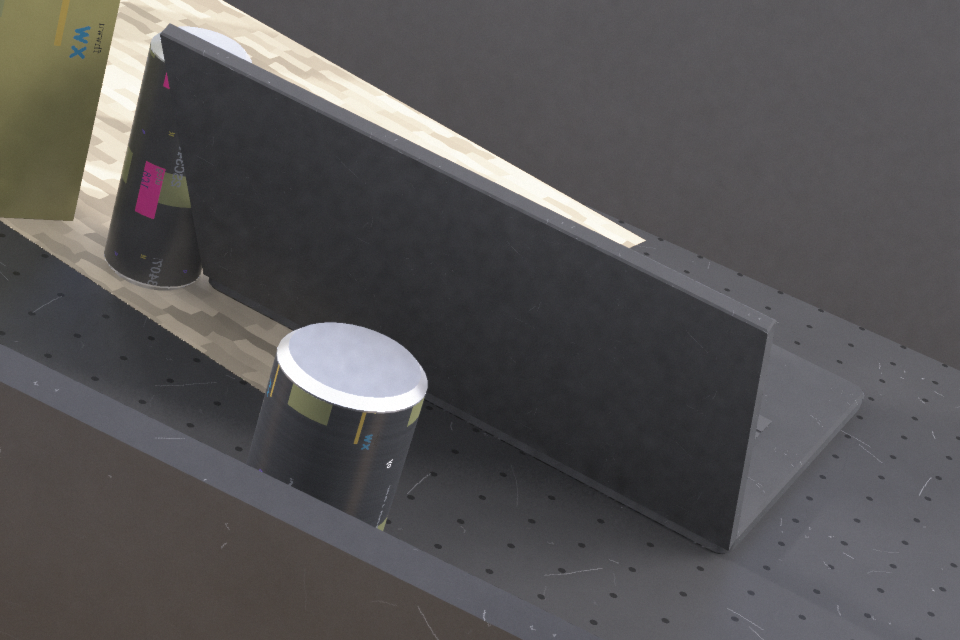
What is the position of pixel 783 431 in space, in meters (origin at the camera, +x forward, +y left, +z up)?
(1.261, -0.166, -0.061)

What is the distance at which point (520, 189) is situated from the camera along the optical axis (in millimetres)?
1463

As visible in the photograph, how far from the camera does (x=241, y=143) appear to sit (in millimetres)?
1117

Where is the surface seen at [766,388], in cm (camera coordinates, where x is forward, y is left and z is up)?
(129.9, -16.1, -3.8)

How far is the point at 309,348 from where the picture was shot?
98.1 centimetres

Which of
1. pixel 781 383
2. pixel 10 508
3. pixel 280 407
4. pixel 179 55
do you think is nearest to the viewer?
pixel 10 508

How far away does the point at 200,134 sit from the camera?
1.133 meters

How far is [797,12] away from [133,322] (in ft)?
2.323

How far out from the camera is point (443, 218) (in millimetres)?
1065

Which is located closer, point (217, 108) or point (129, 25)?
point (217, 108)

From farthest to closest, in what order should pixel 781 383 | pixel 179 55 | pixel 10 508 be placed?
pixel 781 383, pixel 179 55, pixel 10 508

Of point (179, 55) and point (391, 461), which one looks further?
point (179, 55)

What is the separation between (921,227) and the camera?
174.6 cm

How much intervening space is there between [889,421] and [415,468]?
32.3 cm

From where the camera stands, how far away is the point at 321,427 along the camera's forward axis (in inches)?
37.89

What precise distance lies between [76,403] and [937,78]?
3.438 ft

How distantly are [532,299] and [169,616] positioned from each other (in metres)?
0.329

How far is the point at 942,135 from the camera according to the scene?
171.4 centimetres

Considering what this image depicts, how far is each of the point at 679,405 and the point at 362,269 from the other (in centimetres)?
17.9

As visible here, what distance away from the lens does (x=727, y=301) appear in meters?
0.996

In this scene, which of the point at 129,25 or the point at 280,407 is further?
the point at 129,25

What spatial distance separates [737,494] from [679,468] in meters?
0.032

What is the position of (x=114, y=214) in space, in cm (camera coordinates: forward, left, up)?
(122.5, 19.4, 5.6)
